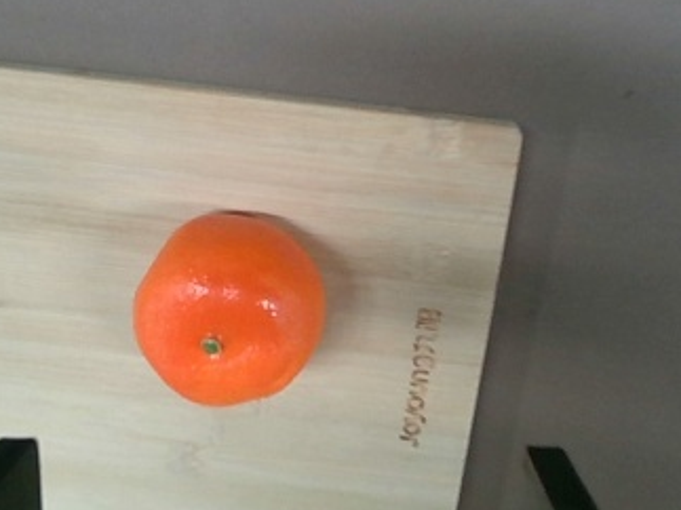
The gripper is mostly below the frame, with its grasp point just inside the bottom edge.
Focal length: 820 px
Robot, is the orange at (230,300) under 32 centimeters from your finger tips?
Yes

